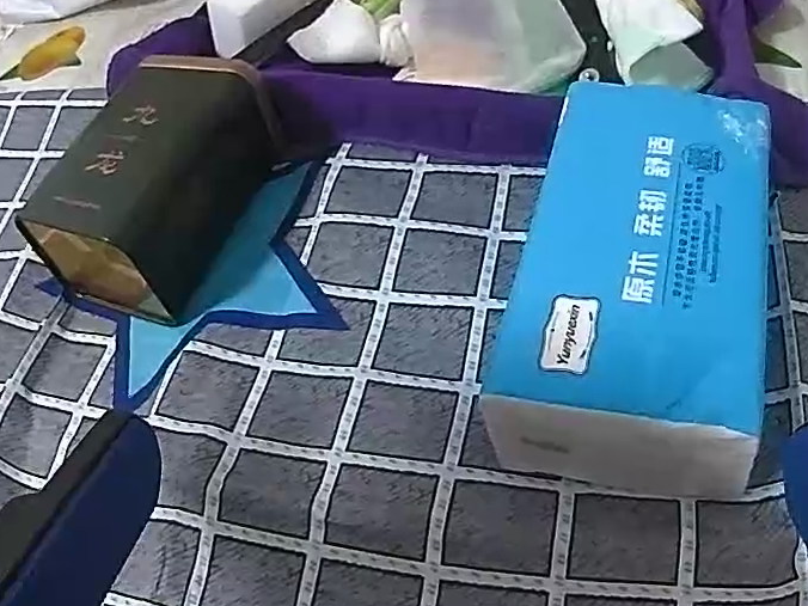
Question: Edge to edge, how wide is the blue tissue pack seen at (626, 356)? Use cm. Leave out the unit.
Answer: 8.4

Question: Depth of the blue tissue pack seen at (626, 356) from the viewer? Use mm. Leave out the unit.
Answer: 217

